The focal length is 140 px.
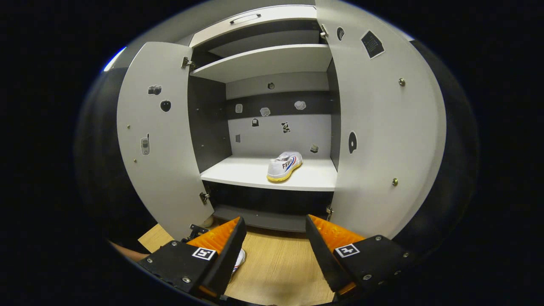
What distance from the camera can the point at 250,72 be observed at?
1.571 ft

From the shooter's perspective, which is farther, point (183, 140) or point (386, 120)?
point (183, 140)

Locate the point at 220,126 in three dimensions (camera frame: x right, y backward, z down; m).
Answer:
(-0.248, -0.591, -0.157)

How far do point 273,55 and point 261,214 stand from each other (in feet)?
2.299

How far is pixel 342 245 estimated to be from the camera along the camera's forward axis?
0.074 m

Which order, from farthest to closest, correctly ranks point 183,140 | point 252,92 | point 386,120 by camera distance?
point 252,92 → point 183,140 → point 386,120

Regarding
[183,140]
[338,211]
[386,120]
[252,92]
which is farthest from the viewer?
[252,92]

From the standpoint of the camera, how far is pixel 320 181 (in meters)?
0.379

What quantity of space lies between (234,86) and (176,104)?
13.64 inches

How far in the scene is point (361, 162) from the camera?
175 millimetres

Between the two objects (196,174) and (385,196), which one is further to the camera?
(196,174)

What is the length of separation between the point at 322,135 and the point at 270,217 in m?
0.466

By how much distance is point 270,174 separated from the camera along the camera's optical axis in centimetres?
38.3

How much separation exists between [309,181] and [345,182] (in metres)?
0.137

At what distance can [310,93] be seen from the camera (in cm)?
51.9

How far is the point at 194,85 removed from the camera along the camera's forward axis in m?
0.387

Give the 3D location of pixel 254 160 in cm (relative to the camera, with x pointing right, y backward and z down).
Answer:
(-8.0, -59.4, 2.3)

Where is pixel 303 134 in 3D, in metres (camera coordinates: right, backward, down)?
(0.137, -0.595, -0.114)

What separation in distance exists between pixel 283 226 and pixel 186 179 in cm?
41.0

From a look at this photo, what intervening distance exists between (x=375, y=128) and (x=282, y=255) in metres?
0.588

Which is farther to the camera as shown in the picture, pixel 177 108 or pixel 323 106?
pixel 323 106

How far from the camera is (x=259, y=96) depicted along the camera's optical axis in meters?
0.572

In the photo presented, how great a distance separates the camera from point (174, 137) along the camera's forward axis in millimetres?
342
